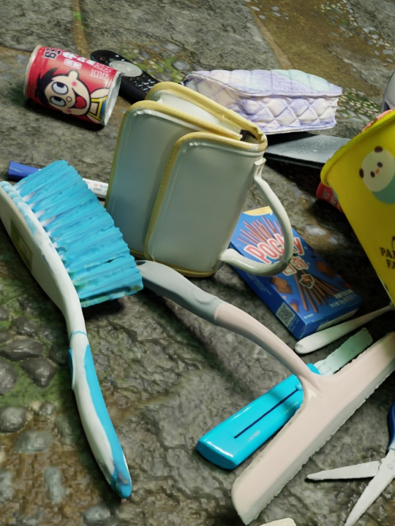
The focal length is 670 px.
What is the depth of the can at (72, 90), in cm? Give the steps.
Edge pixels: (26, 68), (116, 100)
True size ≈ 10.9 cm
Size in the image = √((116 − 26)² + (100 − 68)²) = 96 px
Depth = focal length × true size ÷ size in the image = 670 × 10.9 ÷ 96 = 76.1 cm
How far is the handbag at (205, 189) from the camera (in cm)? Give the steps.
Edge pixels: (186, 86), (186, 276)
True size ≈ 17.0 cm
Size in the image = 276 − 86 = 190 px
Depth = focal length × true size ÷ size in the image = 670 × 17.0 ÷ 190 = 59.9 cm
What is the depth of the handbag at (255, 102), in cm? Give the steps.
Edge pixels: (191, 89), (340, 87)
True size ≈ 19.7 cm
Size in the image = √((340 − 191)² + (89 − 87)²) = 149 px
Depth = focal length × true size ÷ size in the image = 670 × 19.7 ÷ 149 = 88.6 cm
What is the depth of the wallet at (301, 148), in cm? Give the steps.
Edge pixels: (267, 136), (340, 147)
True size ≈ 9.5 cm
Size in the image = √((340 − 267)² + (147 − 136)²) = 74 px
Depth = focal length × true size ÷ size in the image = 670 × 9.5 ÷ 74 = 86.0 cm
